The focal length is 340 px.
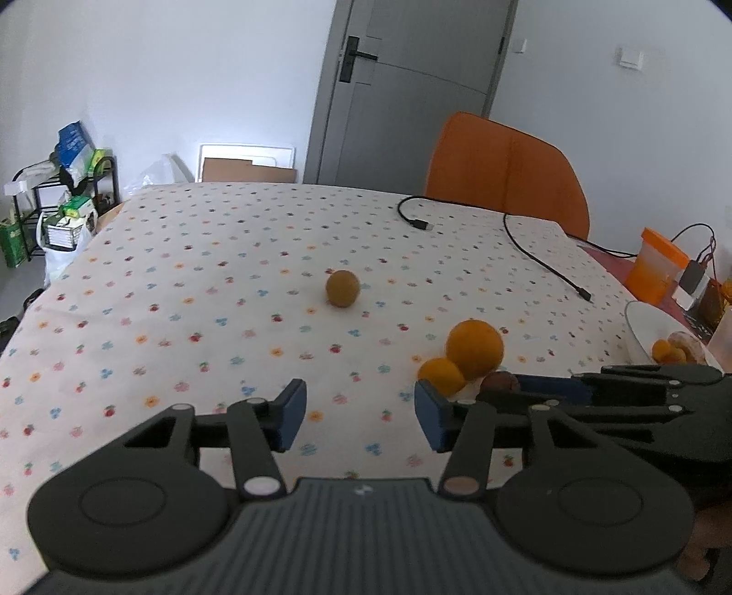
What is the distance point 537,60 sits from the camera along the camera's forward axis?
1076 millimetres

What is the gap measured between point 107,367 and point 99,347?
0.020m

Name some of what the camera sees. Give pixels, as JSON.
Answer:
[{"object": "white bowl", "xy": [637, 327]}]

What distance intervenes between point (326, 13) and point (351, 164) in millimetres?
764

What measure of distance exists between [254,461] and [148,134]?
1.730 m

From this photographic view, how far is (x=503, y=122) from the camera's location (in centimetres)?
137.6

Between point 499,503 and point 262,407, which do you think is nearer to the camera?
point 499,503

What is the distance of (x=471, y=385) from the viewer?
20.4 centimetres

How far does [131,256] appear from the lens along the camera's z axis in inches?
9.42

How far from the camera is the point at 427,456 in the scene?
159mm

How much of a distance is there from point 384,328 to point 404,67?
1532 millimetres

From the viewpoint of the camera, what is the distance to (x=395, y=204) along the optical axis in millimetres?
441

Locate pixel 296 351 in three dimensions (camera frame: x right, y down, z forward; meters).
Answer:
(-0.040, 0.027, 0.200)

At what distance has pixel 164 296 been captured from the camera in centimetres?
21.1

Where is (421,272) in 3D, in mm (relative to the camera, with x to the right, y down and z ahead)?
(52, -30, 304)

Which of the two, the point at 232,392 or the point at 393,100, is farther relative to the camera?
the point at 393,100

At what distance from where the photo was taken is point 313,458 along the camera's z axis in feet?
0.483

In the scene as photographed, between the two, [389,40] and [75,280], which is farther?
[389,40]
